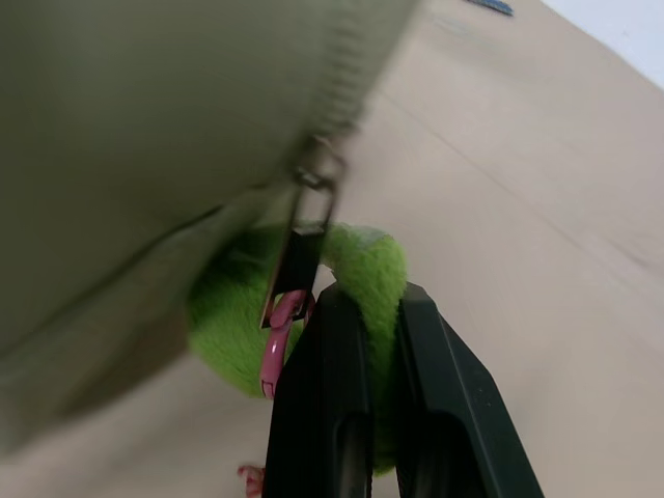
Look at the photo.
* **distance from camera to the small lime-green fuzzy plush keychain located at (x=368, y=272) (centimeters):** 7
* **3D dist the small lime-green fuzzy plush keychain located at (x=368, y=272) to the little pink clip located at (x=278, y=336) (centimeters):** 3
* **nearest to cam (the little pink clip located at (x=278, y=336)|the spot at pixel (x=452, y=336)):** spot at pixel (x=452, y=336)
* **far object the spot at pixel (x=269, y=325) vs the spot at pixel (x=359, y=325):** spot at pixel (x=269, y=325)
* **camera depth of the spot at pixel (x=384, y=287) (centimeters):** 7
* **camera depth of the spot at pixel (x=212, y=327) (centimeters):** 10
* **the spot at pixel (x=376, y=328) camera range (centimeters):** 7
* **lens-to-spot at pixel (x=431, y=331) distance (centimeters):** 7
